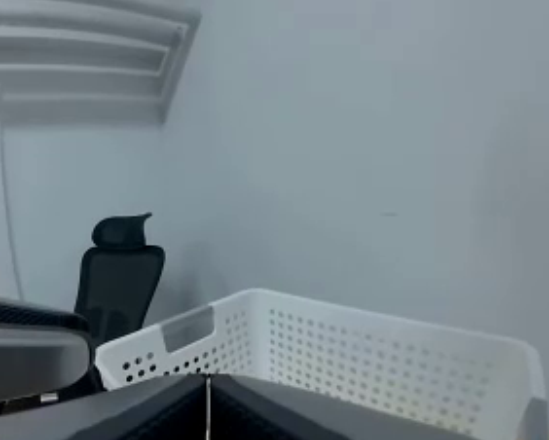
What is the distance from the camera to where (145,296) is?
1026 millimetres

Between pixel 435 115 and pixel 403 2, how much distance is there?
0.32m

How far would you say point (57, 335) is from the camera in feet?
0.34

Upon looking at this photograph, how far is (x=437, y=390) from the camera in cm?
27.0

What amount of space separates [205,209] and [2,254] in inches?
41.02

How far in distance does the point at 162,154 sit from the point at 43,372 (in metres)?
1.70

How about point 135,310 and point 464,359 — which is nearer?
point 464,359

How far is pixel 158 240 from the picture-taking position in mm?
1678

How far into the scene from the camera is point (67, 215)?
4.196 feet

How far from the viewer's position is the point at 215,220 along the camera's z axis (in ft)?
4.44

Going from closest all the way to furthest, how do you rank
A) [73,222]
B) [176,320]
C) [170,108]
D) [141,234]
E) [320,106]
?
[176,320] → [320,106] → [141,234] → [73,222] → [170,108]

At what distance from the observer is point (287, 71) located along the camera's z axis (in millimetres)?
980

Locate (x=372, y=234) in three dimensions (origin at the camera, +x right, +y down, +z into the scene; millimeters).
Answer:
(287, 42, 856)

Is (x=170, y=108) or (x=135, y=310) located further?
(x=170, y=108)

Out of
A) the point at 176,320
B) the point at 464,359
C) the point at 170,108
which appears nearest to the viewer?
the point at 464,359

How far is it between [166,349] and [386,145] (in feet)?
2.43

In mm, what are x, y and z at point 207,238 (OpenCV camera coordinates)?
(-330, 93, 1420)

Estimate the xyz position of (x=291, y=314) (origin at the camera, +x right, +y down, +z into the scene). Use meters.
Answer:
(0.024, 0.127, 0.391)

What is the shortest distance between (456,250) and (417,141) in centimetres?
28.8

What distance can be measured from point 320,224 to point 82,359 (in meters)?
0.90

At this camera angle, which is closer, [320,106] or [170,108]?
[320,106]

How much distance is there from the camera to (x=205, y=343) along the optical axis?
0.36 m

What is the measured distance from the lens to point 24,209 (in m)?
1.13
